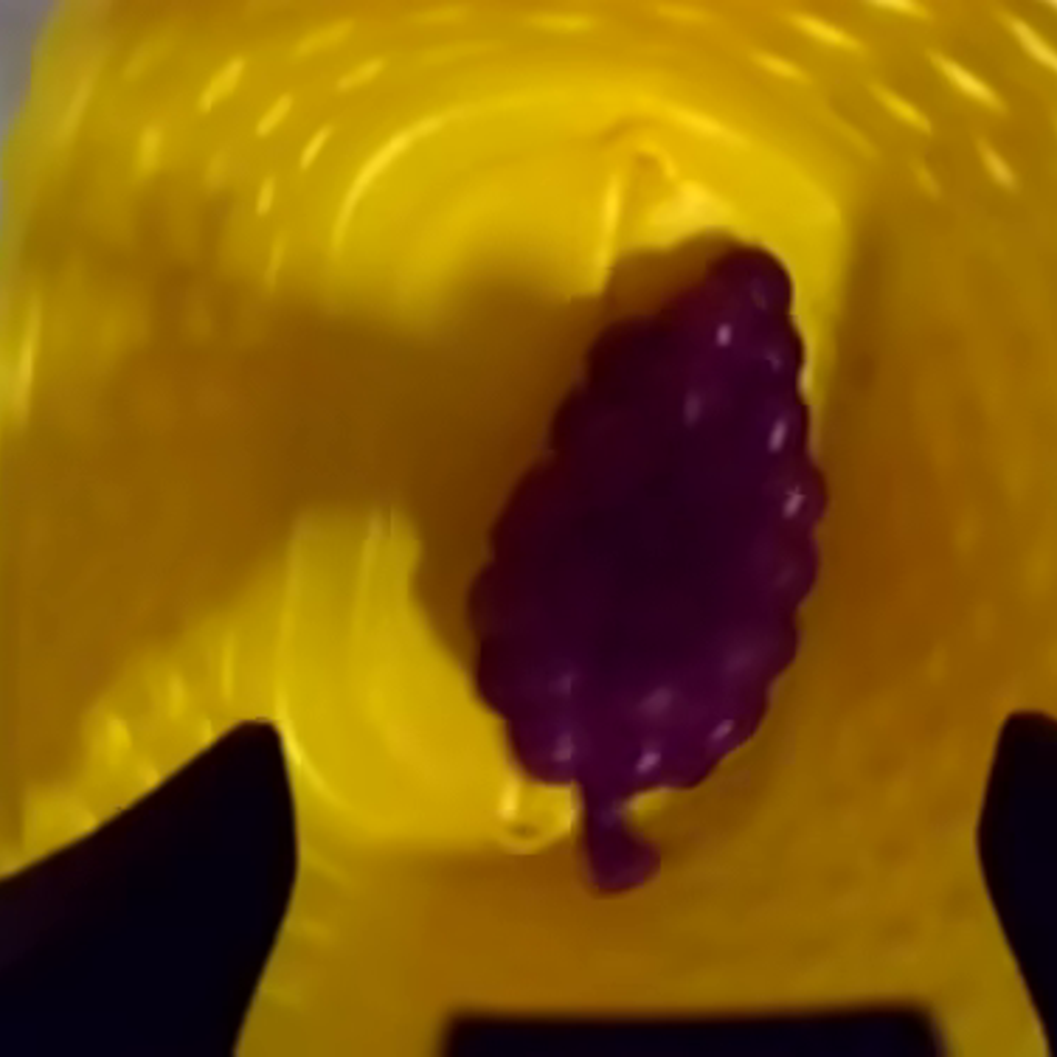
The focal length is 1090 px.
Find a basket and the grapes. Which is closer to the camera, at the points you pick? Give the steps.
Basket: pixel (178, 338), depth ≈ 18.5 cm
Grapes: pixel (653, 577), depth ≈ 23.4 cm
Compare the depths: 18.5 < 23.4
Closer to the camera: basket
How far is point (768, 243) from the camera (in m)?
0.243
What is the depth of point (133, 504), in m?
0.180
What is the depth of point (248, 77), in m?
0.166
